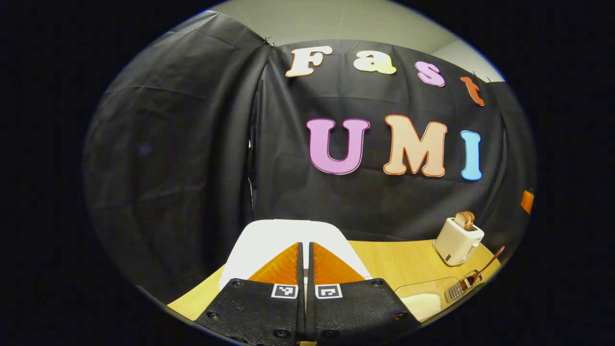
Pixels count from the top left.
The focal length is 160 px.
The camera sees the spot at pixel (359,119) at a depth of 63.7 centimetres.
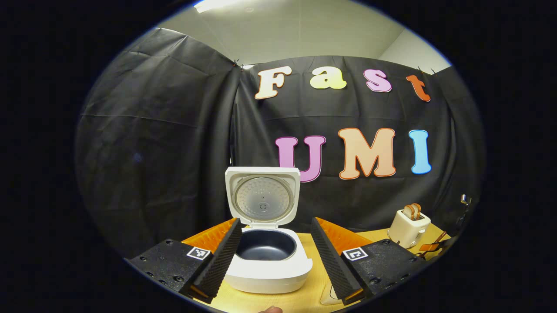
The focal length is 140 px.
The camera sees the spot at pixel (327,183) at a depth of 71.3 centimetres.
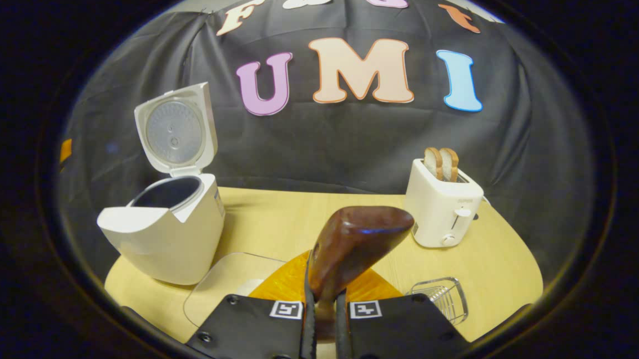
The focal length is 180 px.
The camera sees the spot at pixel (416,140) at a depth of 59.9 centimetres.
